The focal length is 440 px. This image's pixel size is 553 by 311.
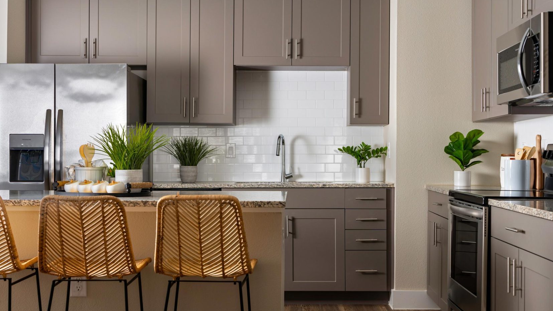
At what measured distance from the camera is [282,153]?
13.1 feet

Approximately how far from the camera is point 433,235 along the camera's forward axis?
3.25 metres

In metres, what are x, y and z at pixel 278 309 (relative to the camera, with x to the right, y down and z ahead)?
(0.01, 0.77, 2.19)

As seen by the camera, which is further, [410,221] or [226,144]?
[226,144]

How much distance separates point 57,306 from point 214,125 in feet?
6.98

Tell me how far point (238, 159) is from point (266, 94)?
66 cm

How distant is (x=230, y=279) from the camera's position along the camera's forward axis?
2197 millimetres

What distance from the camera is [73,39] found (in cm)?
376

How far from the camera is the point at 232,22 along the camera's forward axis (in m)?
3.76

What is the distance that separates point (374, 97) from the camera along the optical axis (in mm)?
3731

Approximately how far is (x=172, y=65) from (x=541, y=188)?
291 cm

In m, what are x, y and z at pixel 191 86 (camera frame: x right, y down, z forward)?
(-0.73, -0.59, 3.77)

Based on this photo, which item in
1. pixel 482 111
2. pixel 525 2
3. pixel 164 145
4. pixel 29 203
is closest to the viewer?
pixel 29 203

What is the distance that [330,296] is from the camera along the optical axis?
356cm

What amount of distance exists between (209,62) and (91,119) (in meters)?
1.06

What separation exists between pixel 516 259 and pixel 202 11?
2.97 metres

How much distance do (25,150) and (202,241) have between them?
2.40 meters

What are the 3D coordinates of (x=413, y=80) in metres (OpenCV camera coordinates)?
(1.08, -0.59, 3.50)

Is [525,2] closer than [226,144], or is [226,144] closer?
[525,2]

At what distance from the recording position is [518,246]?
208cm

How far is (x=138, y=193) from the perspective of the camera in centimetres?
221

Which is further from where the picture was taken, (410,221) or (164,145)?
(164,145)

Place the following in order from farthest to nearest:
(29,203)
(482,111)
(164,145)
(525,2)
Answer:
(164,145), (482,111), (525,2), (29,203)
